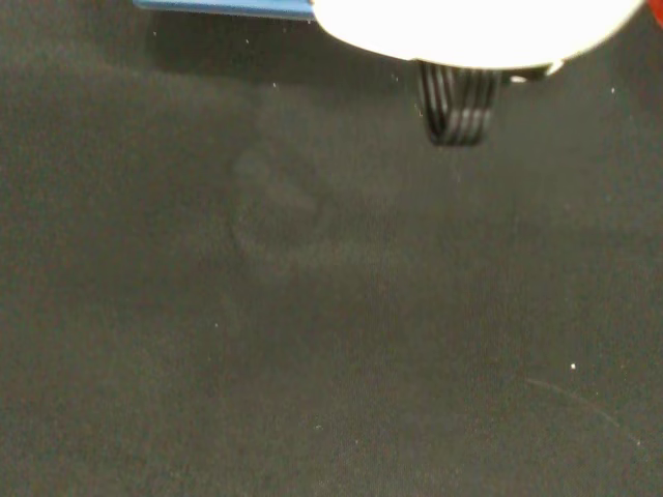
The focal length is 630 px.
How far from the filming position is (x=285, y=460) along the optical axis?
229 millimetres

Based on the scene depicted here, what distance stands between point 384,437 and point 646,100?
0.581 ft

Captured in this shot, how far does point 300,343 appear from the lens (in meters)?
0.238

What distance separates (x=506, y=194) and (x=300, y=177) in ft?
0.272

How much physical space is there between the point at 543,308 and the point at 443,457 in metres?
0.069

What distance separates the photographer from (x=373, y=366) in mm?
239

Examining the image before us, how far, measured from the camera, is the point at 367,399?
23.6 centimetres

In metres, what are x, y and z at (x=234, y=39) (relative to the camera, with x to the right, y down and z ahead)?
(-0.040, -0.085, 0.258)

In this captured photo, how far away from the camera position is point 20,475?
0.221m

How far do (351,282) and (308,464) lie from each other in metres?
0.069

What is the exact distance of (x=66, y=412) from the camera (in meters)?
0.226

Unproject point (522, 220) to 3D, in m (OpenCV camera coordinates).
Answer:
(0.075, -0.012, 0.254)

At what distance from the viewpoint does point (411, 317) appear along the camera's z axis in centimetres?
24.3

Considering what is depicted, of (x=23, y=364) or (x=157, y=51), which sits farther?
(x=157, y=51)

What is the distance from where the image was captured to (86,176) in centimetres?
24.3

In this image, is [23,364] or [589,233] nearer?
[23,364]

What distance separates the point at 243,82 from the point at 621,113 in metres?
0.157

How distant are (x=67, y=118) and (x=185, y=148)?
4.6cm

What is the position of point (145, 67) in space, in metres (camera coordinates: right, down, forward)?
(-0.075, -0.072, 0.252)

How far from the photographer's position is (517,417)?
240 mm
